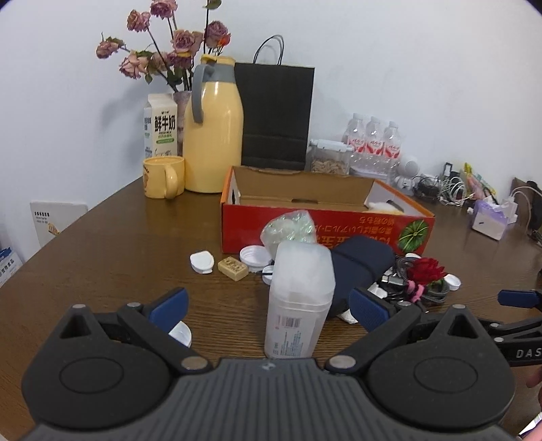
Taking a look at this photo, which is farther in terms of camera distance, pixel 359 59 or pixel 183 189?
pixel 359 59

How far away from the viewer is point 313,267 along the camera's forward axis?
177 mm

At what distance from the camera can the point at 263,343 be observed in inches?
8.07

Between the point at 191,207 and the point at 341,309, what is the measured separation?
348 mm

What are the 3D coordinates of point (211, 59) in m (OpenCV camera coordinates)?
(-0.123, -0.354, 0.441)

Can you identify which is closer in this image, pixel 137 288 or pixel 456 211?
pixel 137 288

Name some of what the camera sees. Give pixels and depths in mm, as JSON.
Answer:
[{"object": "open red cardboard box", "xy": [339, 227], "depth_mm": 327}, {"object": "tan block", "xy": [233, 268], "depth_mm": 285}, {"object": "yellow thermos", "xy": [213, 132], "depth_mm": 499}, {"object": "frosted plastic container", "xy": [300, 299], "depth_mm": 156}, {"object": "dark blue pouch", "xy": [361, 265], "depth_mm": 259}]

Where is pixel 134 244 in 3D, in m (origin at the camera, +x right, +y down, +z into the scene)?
(-0.195, 0.025, 0.328)

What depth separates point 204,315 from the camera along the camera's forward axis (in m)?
0.228

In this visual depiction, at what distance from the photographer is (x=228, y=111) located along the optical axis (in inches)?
19.52

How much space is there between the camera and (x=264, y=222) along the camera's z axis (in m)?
0.315

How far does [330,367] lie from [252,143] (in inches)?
25.54

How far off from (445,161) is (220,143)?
81.4 centimetres

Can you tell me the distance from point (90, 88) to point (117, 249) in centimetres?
76.2

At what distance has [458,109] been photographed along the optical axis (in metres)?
0.676

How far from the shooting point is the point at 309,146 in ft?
2.175

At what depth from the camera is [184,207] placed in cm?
47.1

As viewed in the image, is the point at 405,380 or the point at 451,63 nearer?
the point at 405,380
